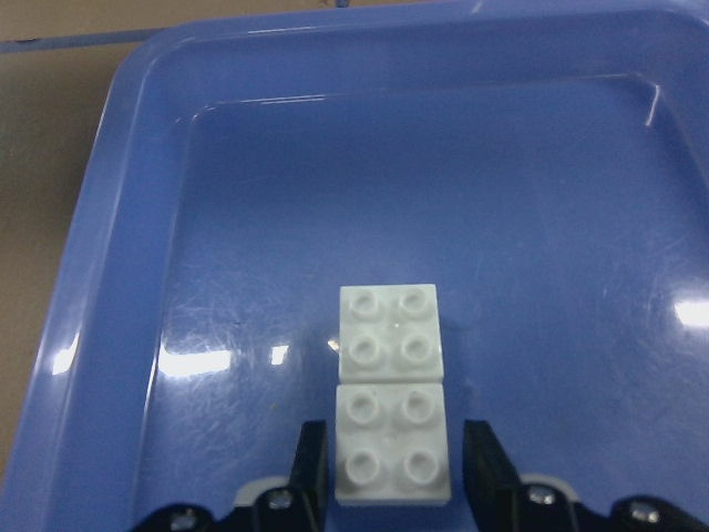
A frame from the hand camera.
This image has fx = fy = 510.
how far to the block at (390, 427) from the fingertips I'd put it at 0.018 metres.
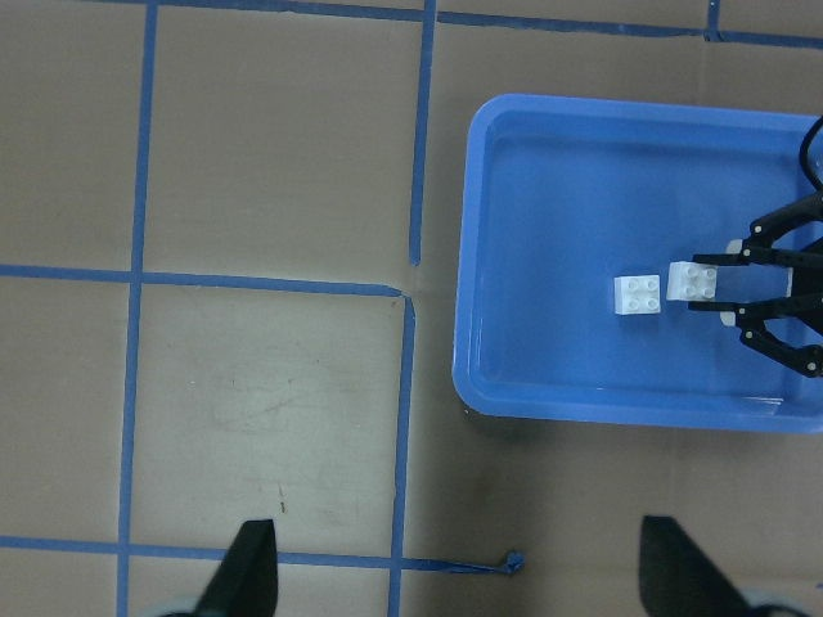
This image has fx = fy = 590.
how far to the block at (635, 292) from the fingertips I'd put it at 0.385 metres.
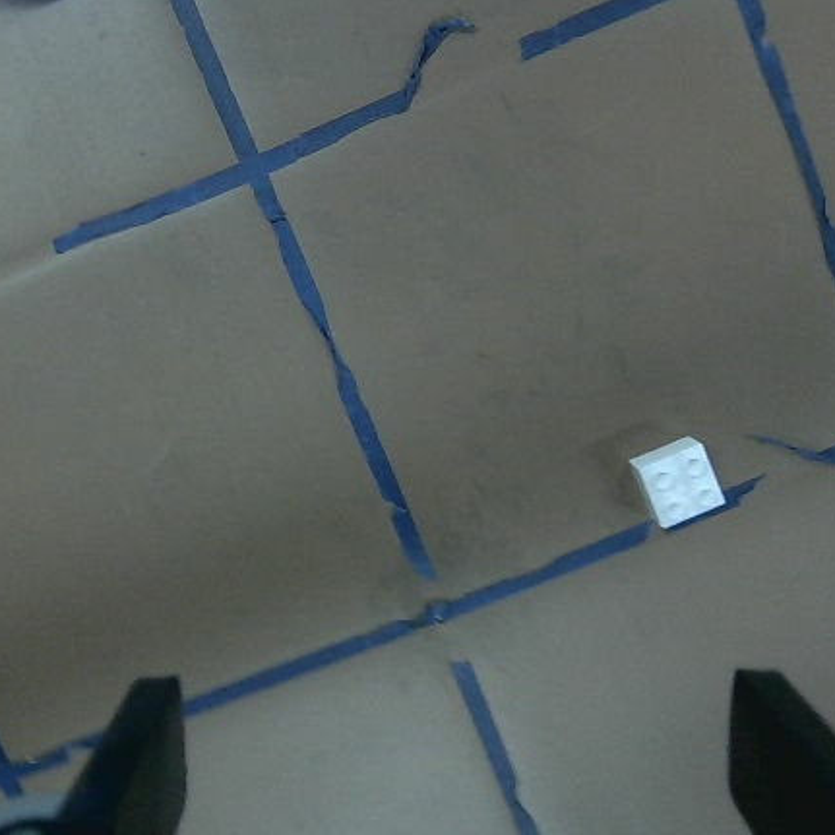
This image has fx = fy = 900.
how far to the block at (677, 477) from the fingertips I'd put it at 0.284 metres.
